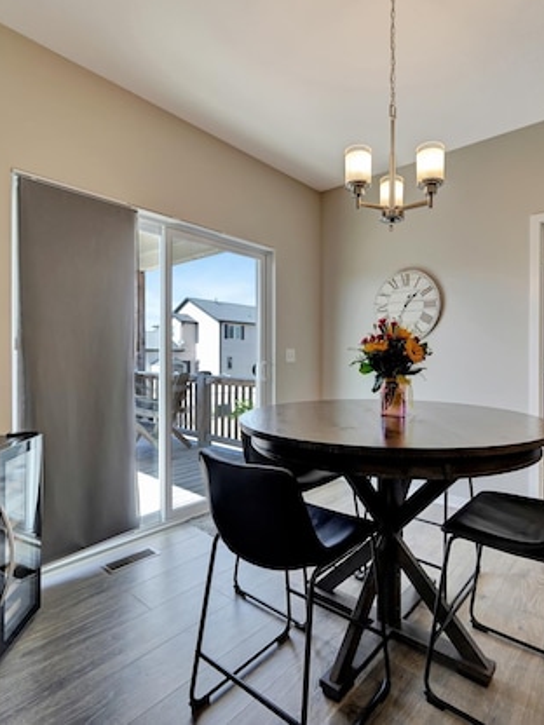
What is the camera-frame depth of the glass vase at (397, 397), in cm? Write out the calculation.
Edge pixels: (396, 377), (396, 418)
Physical size across the view ≈ 18.0 cm
Apparent size = 418 - 377 = 41 px
Focal length ≈ 420 px
Distance from the camera = focal length · physical size / apparent size = 420 · 18.0 / 41 = 184.4 cm
